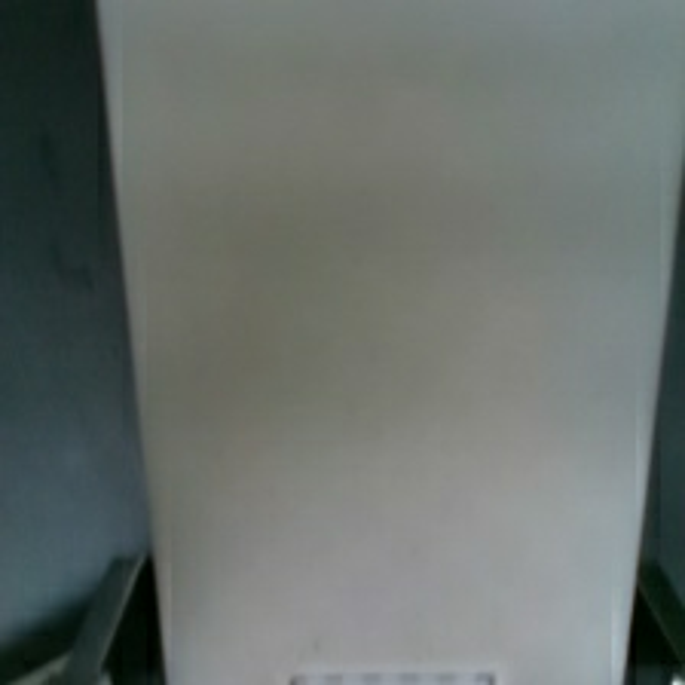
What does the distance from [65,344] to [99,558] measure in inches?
2.70

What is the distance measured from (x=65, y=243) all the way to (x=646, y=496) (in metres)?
0.295

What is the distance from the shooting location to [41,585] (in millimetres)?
258

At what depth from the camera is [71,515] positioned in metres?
0.249

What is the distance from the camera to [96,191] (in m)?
0.215

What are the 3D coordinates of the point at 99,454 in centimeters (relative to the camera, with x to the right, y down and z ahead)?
(-12.4, 3.3, 24.2)

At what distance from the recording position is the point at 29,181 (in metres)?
0.214

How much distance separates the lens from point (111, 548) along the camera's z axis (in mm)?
255

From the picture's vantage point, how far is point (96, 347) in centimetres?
23.1

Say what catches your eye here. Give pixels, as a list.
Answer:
- cabinet [383,337]

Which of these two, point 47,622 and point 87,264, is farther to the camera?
point 47,622

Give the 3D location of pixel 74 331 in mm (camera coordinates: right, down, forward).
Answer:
(-128, -1, 229)

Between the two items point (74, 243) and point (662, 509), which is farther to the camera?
point (662, 509)

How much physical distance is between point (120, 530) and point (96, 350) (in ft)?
0.188

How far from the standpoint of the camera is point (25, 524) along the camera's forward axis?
25.0 centimetres

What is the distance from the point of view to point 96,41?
0.664 ft
